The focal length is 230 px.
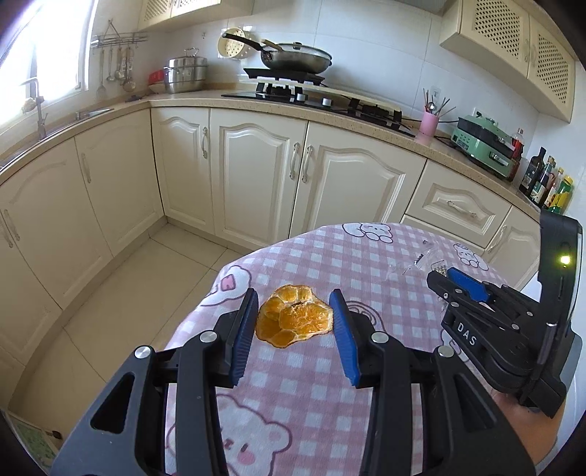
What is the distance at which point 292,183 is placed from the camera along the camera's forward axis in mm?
820

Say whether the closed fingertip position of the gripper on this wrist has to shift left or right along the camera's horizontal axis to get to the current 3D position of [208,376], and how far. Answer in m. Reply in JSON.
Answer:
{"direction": "left", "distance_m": 0.028}

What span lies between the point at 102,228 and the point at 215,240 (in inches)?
24.86

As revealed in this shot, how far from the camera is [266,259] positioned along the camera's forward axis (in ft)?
0.80

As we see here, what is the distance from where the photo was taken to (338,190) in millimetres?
772

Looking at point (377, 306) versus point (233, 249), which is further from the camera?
point (233, 249)

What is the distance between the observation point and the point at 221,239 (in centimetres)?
116.9

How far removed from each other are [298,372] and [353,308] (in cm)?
8.5

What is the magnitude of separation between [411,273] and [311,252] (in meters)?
0.13

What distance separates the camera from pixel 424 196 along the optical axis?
660 millimetres

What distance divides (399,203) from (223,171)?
0.70 m

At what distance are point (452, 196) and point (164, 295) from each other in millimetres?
1251

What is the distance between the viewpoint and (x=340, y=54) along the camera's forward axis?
881mm

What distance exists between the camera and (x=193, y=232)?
1.23 metres

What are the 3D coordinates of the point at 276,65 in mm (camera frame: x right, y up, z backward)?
(-68, 722, -743)

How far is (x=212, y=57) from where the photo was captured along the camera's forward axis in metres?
1.04

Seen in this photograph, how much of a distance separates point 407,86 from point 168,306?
158.8 centimetres

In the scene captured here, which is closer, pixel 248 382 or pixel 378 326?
pixel 248 382

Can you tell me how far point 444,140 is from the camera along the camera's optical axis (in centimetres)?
82.2

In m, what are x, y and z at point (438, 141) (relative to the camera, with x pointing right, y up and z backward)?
(0.638, 0.424, -0.773)

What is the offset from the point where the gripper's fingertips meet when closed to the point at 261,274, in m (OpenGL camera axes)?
(-0.031, -0.002, -0.095)

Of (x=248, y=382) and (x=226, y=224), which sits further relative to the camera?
(x=226, y=224)

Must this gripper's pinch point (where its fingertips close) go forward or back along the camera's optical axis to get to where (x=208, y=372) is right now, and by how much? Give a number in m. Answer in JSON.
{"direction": "back", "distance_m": 0.068}

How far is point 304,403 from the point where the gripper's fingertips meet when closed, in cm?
8.9

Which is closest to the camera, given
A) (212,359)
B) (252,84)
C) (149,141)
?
(212,359)

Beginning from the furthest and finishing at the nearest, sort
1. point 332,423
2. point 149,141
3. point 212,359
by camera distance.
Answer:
point 149,141, point 332,423, point 212,359

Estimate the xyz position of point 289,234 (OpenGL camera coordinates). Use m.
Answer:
(-0.016, 0.018, -0.974)
